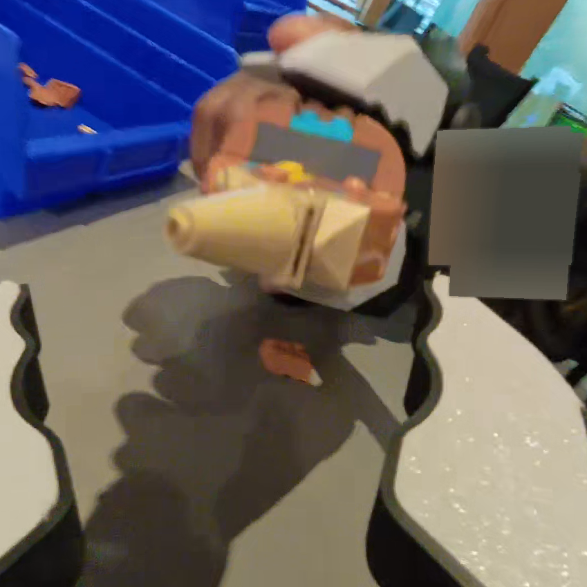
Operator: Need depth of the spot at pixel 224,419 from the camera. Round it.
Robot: 26 cm
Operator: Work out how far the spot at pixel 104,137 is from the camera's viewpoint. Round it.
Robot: 32 cm
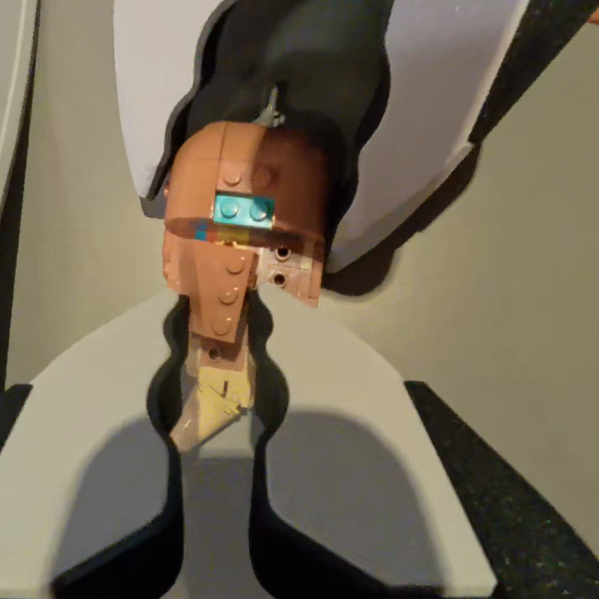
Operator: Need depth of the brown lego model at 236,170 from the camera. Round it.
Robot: 15 cm
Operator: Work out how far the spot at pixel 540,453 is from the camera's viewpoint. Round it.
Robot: 18 cm
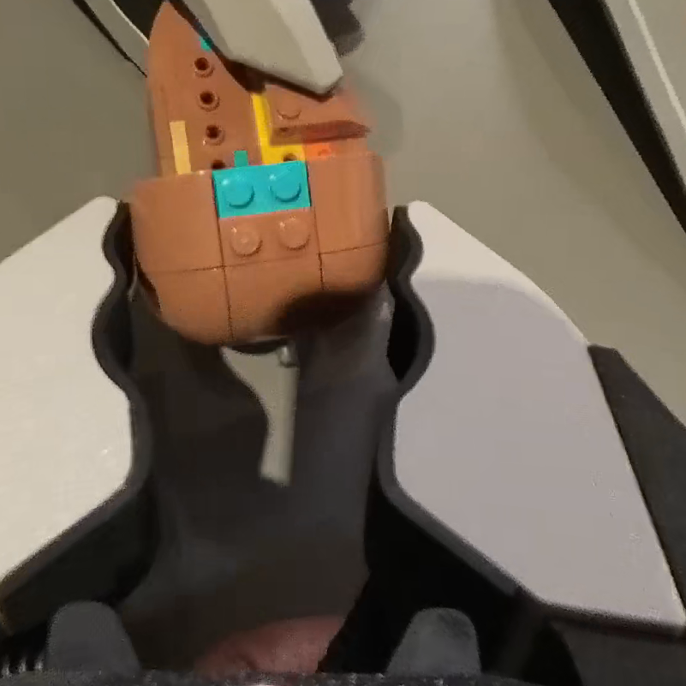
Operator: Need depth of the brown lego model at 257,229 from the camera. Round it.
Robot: 11 cm
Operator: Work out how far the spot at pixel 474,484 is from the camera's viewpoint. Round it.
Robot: 8 cm
